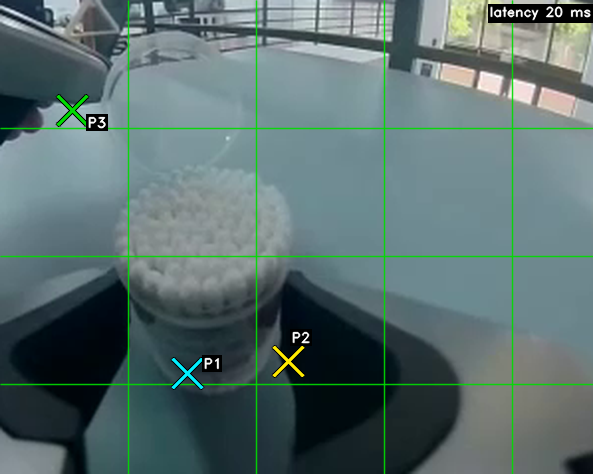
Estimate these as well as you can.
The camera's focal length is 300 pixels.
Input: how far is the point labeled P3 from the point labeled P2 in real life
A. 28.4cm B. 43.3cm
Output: B
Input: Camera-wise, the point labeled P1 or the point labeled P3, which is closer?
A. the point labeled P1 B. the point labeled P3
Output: A
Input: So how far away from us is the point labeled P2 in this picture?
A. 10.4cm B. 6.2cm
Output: A
